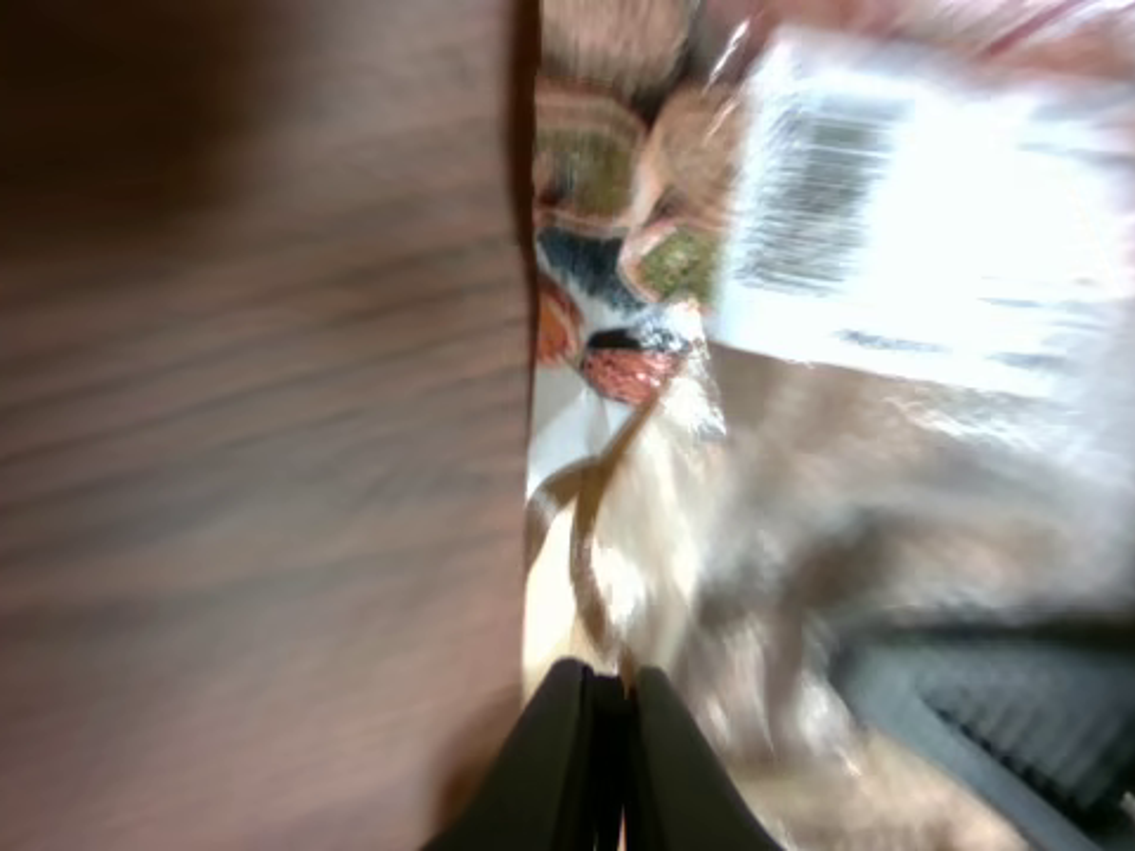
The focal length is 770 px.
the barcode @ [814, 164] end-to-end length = 31mm
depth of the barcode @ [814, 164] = 121mm
